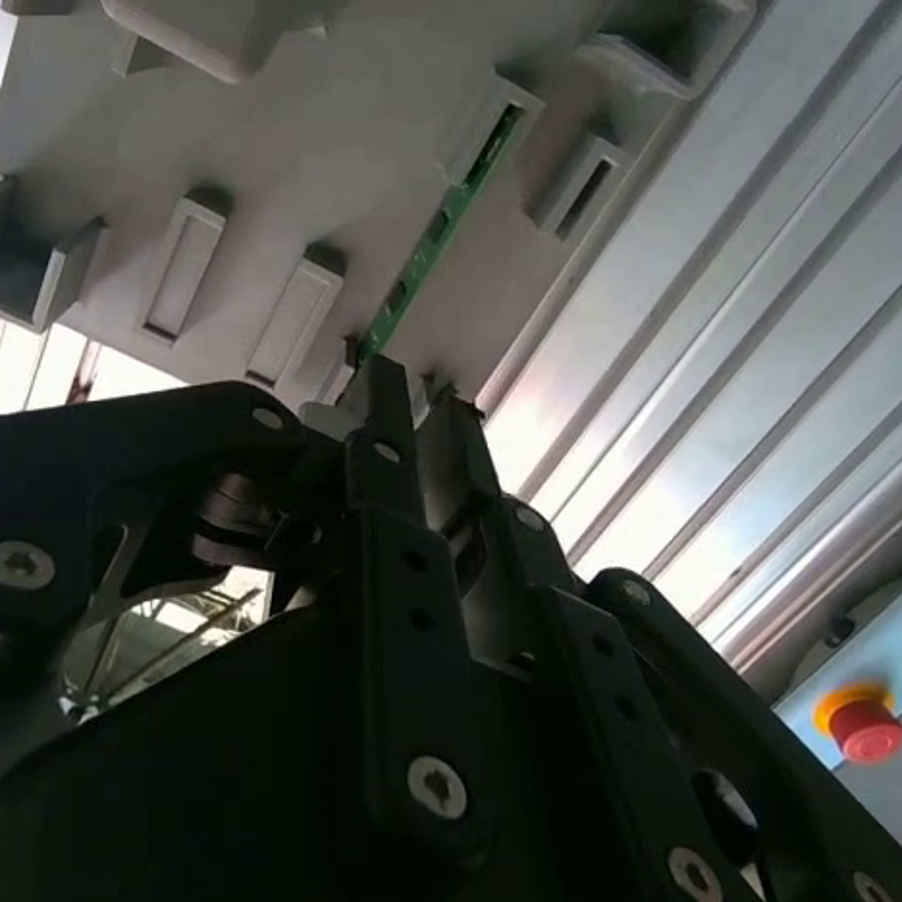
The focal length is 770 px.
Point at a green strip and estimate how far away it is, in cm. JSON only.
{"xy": [434, 239], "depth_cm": 27.2}
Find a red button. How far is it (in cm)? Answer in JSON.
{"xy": [868, 733], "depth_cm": 34.3}
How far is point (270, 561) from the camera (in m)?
0.114
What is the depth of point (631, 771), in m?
0.076
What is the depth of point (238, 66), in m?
0.134
